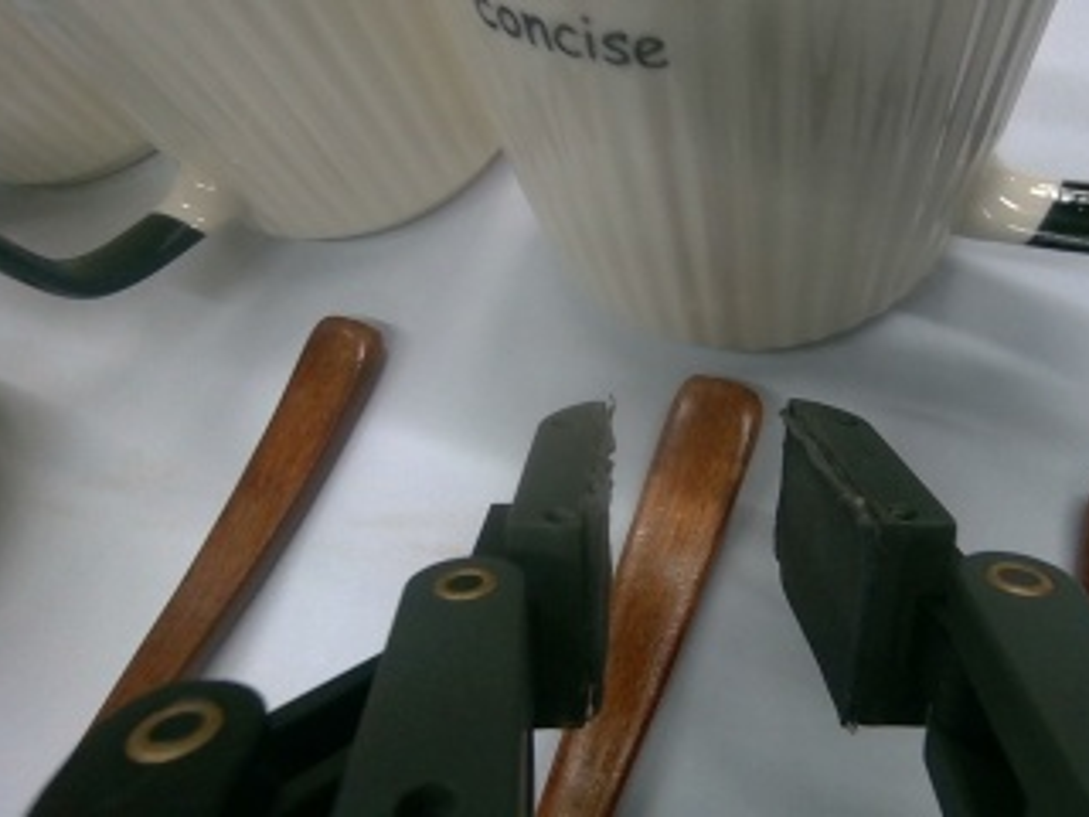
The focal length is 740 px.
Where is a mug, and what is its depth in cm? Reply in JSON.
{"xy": [746, 141], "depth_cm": 8.4}
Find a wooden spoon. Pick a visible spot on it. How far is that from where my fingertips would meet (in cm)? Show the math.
Where the fingertips would meet: pixel (687, 466), depth ≈ 11.2 cm
Wooden spoon: pixel (342, 359), depth ≈ 14.5 cm
Ahead = object depth - fingertip depth = 14.5 - 11.2 = 3.3 cm
Right of the fingertips ≈ -6.5 cm
Down from the fingertips ≈ -1.9 cm
Straight-line distance = √(ahead² + right² + down²) = √(3.3² + (-6.5)² + (-1.9)²) = 7.5 cm
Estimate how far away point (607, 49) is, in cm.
7.6
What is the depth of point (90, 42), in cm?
11.2
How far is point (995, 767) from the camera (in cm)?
6.2
